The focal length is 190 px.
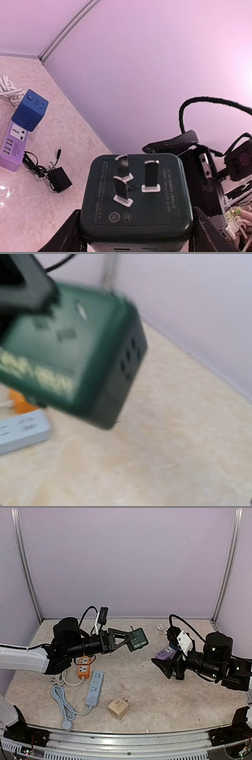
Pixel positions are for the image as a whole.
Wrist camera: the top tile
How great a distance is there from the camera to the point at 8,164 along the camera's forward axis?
0.30 meters

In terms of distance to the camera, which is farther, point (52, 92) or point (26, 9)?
point (52, 92)

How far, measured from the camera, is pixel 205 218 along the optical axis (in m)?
0.08

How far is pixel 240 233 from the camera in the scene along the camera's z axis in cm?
276.0

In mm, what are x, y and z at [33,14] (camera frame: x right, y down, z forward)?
(-311, -370, 486)

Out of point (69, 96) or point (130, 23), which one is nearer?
point (130, 23)

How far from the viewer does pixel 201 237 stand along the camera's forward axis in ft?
0.23

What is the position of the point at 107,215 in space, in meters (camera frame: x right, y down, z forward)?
(-0.009, 0.042, 0.080)

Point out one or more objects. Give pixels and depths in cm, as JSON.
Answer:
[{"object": "black adapter", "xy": [58, 180], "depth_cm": 37.2}, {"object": "purple strip", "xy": [12, 147], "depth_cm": 31.8}, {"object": "blue cube", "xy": [29, 109], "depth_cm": 34.8}]

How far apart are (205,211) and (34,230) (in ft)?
0.94

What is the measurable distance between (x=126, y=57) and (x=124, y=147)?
14.06 inches

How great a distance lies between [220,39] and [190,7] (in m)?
0.16

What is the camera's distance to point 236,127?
0.62m

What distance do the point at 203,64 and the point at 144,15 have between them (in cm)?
28.7

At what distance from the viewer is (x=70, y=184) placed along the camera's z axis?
1.286ft

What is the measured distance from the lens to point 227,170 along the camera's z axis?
7.90 inches

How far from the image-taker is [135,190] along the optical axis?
0.09m

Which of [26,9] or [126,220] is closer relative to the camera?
[126,220]
